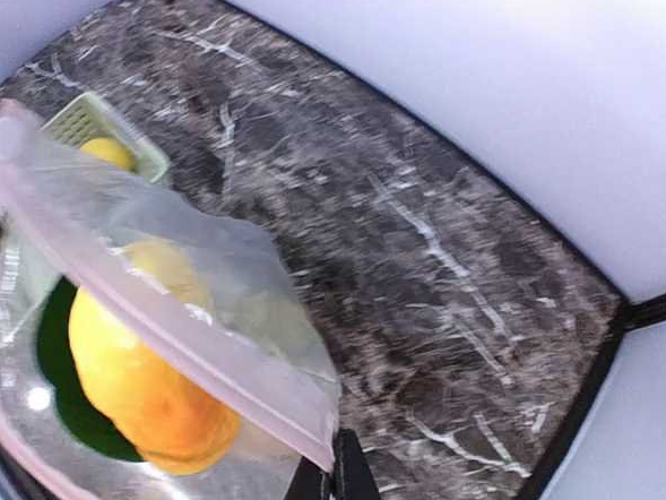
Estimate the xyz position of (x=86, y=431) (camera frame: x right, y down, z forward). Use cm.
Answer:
(-11.7, 8.6, 14.5)

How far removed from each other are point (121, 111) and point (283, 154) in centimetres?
27.6

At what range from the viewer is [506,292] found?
0.465 m

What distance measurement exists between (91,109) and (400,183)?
446 millimetres

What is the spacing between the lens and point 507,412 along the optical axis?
0.411 meters

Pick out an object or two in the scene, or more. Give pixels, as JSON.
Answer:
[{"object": "pinkish zipper", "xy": [173, 329]}]

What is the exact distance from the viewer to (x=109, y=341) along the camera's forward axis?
0.109 meters

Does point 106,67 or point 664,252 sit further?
point 106,67

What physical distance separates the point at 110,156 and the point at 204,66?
233 mm

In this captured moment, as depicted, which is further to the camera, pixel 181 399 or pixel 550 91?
pixel 550 91

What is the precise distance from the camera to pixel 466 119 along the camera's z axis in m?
0.511

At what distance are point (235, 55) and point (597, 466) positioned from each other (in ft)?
2.656

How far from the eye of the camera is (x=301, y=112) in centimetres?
53.4

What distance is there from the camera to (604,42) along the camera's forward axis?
292 millimetres

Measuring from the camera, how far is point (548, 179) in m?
0.477

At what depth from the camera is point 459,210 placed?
19.66 inches

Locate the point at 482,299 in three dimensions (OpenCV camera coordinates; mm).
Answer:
(187, 62, 459)

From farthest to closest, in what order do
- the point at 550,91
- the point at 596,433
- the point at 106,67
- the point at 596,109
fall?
the point at 106,67, the point at 596,433, the point at 550,91, the point at 596,109
